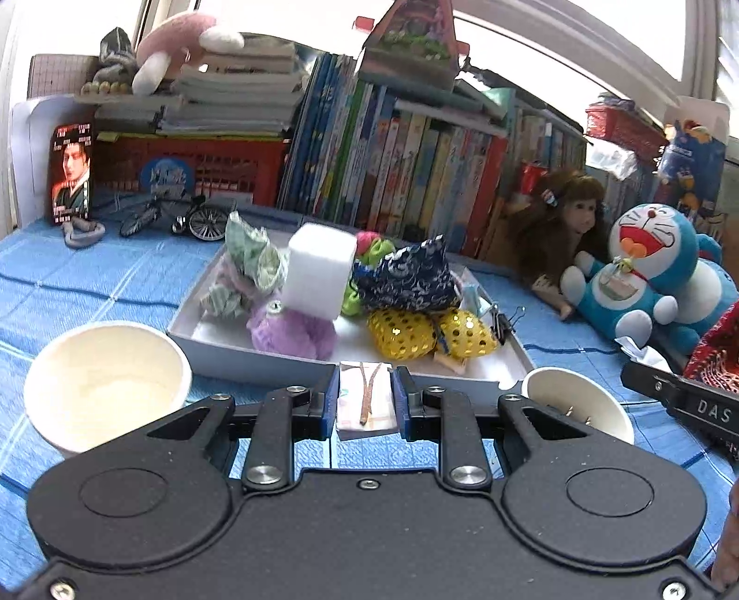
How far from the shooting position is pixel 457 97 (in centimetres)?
49.6

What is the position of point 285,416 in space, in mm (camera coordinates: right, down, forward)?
(-22, 30, 85)

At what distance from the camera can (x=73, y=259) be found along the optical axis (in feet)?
0.988

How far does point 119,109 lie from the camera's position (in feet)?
1.265

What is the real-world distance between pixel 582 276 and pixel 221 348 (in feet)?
1.691

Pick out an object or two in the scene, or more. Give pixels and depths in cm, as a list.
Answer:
- folded tissue pack (365, 406): 13.1 cm

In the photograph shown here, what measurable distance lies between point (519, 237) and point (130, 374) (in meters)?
0.565

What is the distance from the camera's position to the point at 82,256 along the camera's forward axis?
0.311 meters

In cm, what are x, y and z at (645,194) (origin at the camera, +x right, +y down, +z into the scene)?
(64.5, -24.0, 59.8)

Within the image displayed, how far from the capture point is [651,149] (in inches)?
21.79

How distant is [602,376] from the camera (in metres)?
0.352

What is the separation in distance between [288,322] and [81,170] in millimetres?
458

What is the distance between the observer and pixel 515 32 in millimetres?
554

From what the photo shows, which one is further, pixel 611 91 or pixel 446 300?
pixel 611 91

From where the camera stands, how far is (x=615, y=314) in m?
0.410

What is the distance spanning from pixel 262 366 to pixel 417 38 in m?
0.603

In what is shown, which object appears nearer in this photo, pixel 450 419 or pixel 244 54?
pixel 450 419

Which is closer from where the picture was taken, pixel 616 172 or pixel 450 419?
pixel 450 419
